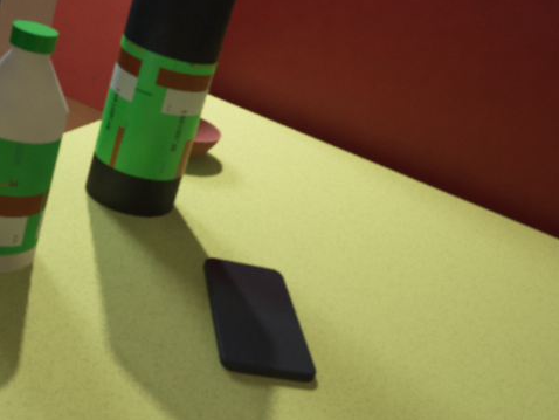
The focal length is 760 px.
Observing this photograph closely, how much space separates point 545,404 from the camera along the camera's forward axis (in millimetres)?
646

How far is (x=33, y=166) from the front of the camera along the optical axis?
53.8 centimetres

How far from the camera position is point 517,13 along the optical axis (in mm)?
1034

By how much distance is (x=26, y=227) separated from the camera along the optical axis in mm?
561

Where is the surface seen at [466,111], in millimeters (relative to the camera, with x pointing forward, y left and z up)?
(1093, -271, 143)

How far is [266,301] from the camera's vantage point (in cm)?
63.5

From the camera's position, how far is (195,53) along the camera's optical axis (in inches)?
26.01

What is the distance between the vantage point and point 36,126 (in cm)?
52.4

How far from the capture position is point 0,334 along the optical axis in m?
0.505

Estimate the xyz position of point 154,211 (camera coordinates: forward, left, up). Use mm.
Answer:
(724, 118, -1)

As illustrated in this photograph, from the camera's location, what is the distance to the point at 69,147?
81.0 centimetres
